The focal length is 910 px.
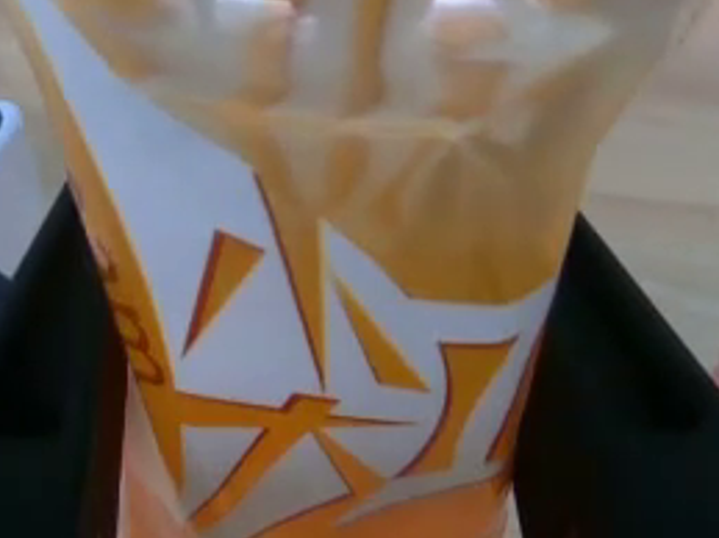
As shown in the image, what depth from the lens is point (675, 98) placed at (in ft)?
1.406

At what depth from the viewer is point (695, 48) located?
1.522 feet

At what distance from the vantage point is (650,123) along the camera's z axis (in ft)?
1.354

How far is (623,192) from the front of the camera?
37.7 cm

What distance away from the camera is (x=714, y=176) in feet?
1.274
